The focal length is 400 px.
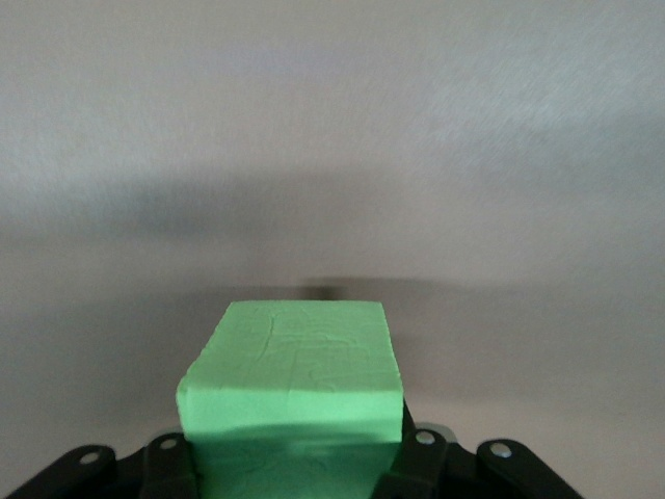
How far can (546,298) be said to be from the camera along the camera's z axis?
7.36 inches

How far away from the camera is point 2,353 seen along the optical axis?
0.698 feet

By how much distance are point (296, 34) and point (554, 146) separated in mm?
120

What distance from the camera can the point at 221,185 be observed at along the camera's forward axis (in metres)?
0.185

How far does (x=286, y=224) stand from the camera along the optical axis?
18.7 centimetres

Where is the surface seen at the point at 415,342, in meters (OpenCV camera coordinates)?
(0.039, 0.045, 0.196)

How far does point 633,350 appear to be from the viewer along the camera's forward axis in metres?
0.190

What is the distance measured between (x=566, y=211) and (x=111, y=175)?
0.208m

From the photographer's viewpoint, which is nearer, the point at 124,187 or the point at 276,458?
the point at 276,458

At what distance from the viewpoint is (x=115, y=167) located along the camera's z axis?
0.610 ft

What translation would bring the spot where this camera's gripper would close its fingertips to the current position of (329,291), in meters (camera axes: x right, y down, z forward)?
(0.008, -0.040, 0.029)

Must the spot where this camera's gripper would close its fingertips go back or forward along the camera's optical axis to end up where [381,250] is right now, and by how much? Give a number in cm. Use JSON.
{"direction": "forward", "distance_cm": 2.3}

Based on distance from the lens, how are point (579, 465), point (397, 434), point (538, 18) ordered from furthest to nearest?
point (579, 465) > point (538, 18) > point (397, 434)

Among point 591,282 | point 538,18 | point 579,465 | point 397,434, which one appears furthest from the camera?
point 579,465

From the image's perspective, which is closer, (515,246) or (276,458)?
(276,458)

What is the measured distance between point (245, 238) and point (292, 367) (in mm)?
92

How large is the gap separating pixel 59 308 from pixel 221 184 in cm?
10.9

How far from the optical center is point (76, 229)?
0.637 feet

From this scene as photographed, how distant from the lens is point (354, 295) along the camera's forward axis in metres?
0.192

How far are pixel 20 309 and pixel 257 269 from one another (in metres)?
0.128

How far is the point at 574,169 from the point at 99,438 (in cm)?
27.8

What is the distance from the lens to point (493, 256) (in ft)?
0.604

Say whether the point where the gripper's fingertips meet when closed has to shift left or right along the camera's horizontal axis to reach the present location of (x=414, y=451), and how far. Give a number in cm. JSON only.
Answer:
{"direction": "right", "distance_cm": 3.2}

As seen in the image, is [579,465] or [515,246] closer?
[515,246]

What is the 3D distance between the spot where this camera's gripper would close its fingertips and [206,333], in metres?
0.069

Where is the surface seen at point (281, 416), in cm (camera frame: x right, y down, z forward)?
(-1.4, 4.2, 10.2)

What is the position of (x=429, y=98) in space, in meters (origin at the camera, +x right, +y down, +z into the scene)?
(0.040, -0.065, 0.171)
